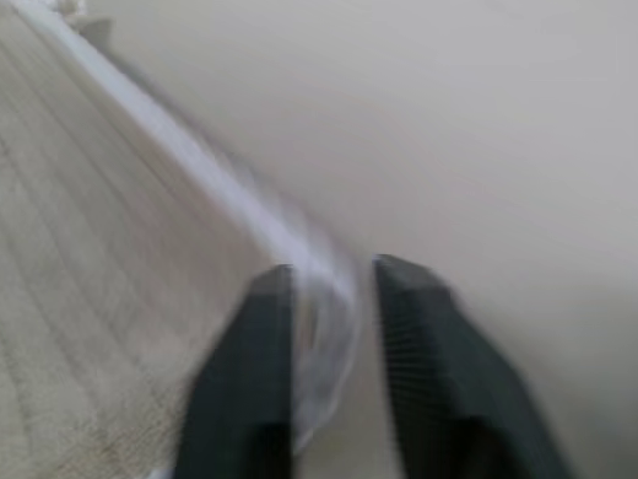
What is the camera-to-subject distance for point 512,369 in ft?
0.221

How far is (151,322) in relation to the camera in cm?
10.5

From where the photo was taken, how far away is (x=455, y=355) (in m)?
0.067

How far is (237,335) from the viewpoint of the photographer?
7.0cm

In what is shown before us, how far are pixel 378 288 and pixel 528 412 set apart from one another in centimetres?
3.7

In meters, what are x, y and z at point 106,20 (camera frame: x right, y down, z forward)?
(-0.099, -0.102, 0.222)

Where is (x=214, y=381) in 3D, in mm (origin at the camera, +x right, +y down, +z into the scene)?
(-14, 19, 65)

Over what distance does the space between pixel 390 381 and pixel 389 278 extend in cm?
1.8

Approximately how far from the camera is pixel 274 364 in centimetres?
6.5

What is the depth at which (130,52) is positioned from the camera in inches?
8.11

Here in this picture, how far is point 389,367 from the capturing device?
0.285 ft

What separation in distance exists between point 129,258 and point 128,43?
0.136 meters

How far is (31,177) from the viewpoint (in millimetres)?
134

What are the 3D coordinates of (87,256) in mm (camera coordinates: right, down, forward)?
(-57, 4, 116)

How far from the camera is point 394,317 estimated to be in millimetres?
84
